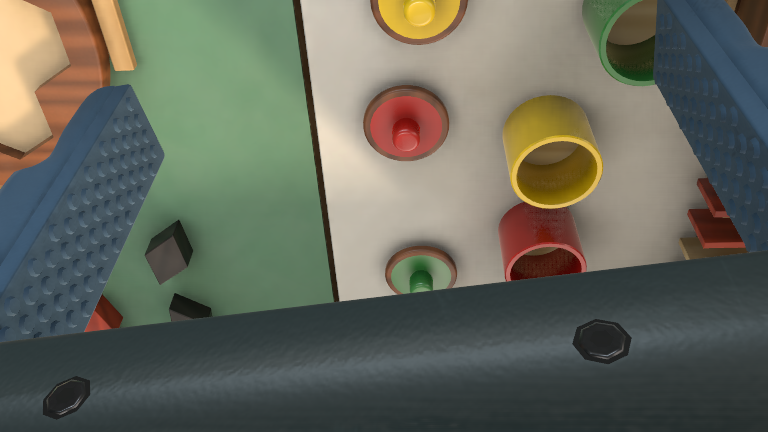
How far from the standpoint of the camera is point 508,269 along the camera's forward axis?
0.450m

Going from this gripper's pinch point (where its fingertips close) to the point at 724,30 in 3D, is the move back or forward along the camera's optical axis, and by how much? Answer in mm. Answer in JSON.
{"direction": "back", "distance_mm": 32}

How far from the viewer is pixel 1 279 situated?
106 millimetres

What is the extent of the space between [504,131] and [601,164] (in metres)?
0.064

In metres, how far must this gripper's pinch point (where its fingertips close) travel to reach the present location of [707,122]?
0.065

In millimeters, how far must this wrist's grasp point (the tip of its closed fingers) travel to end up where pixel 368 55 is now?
263

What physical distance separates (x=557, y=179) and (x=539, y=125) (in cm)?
5.0

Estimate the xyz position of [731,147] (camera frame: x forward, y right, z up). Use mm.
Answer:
(107, 54, 11)

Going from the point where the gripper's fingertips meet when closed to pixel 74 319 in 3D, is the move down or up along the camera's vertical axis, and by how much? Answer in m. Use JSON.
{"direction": "down", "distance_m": 0.047}

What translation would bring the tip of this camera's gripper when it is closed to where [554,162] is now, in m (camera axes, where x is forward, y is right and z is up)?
(0.293, 0.108, 0.005)

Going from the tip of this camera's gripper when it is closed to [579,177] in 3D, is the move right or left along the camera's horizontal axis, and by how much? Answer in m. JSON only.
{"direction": "right", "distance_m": 0.118}

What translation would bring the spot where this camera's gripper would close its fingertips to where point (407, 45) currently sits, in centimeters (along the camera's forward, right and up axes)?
(25.0, 1.3, 6.9)

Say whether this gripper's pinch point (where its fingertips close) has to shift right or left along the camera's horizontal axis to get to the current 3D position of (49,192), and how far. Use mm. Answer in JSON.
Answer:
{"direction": "left", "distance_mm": 60}

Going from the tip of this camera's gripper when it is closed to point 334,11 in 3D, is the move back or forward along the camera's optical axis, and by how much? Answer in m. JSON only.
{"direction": "forward", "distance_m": 0.238}

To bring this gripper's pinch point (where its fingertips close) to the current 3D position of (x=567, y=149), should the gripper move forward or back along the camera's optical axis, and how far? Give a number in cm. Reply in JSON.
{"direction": "forward", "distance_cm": 28.6}

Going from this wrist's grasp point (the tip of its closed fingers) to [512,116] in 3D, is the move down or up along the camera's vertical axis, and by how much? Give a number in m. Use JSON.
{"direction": "up", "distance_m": 0.031}

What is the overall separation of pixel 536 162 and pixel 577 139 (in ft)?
0.199

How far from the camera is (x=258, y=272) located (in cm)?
52.3

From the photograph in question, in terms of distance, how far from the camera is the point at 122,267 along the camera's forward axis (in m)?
0.523

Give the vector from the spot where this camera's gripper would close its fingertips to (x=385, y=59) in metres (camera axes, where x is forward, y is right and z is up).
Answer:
(0.256, 0.000, 0.062)
